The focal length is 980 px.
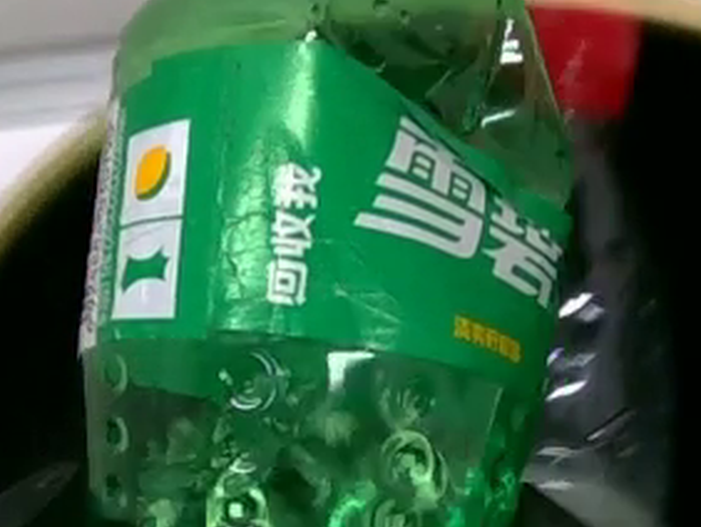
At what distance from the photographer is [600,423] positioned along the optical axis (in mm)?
180

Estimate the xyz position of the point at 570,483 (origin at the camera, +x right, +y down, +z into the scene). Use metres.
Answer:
(0.040, 0.040, 0.175)

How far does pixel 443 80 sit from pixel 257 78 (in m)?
0.025

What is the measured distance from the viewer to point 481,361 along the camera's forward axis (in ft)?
0.419

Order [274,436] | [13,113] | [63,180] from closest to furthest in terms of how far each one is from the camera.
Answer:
[274,436] < [63,180] < [13,113]

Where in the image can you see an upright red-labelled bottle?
[600,351]

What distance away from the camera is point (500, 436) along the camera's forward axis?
13.0 cm

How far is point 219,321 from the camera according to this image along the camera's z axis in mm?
119

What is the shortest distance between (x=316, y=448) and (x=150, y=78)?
0.184ft

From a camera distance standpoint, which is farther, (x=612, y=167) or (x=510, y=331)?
(x=612, y=167)

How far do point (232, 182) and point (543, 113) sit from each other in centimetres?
5.1

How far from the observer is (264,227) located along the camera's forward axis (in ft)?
0.397

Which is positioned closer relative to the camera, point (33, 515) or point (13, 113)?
point (33, 515)

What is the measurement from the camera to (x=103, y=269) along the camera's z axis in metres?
0.133

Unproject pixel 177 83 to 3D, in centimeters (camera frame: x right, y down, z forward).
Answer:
(-2.3, -2.3, 13.2)

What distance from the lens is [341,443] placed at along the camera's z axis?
118 millimetres

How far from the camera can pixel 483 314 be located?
130 mm

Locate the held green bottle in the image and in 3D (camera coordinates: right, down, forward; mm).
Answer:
(311, 403), at (-5, 17, 118)
